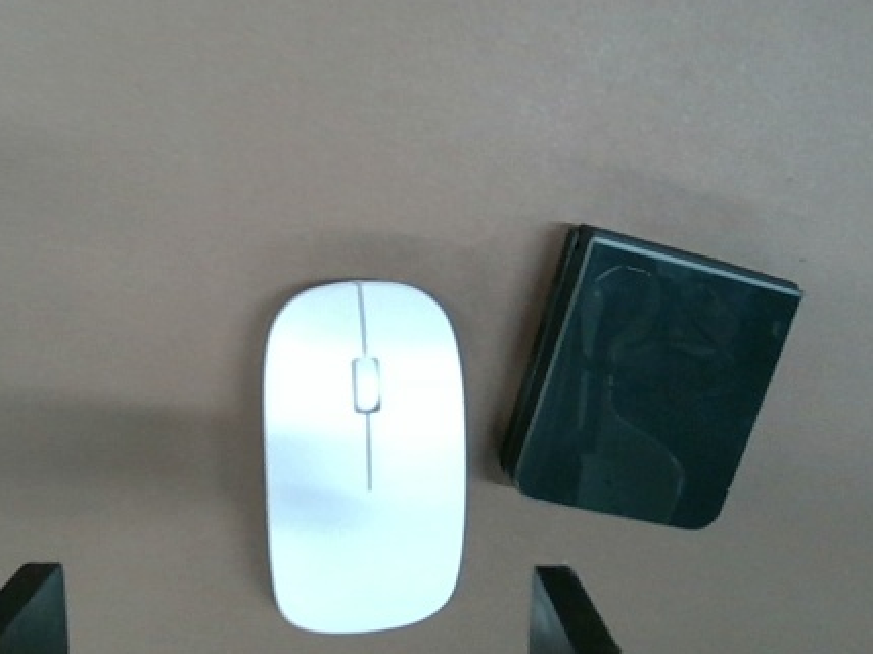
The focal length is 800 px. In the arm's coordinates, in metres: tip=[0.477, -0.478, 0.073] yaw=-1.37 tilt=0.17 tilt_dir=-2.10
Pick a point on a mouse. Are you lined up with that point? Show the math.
Mouse: pixel (366, 477)
Going straight down, the gripper lands at: (285, 503)
Error right in the picture: about 0.022 m
Error up in the picture: about 0.007 m
Picture right, in the arm's axes = (cos(yaw), sin(yaw)) = (cos(-1.37), sin(-1.37)) = (0.199, -0.980)
Picture up, in the arm's axes = (-sin(yaw), cos(yaw)) = (0.980, 0.199)
Move = error right * picture right + error up * picture up = 0.022 * (0.199, -0.980) + 0.007 * (0.980, 0.199) = (0.011, -0.020) m
New position = tip + move = (0.477, -0.478) + (0.011, -0.020) = (0.488, -0.498) m
Length of the move = sqrt(0.011^2 + (-0.020)^2) = 0.023 m
Lined up (within 0.02 m)? 0.023 >= 0.02, so no
